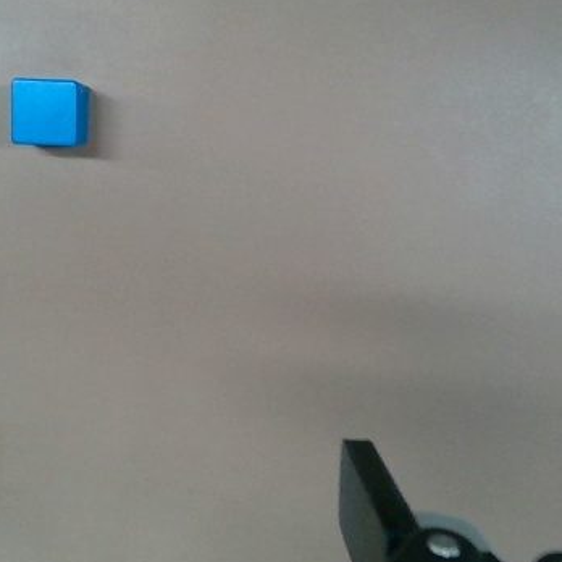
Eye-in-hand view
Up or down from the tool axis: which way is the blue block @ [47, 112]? up
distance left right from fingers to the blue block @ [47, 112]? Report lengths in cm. 10 left
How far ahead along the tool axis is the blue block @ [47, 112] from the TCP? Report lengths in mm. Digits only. 324
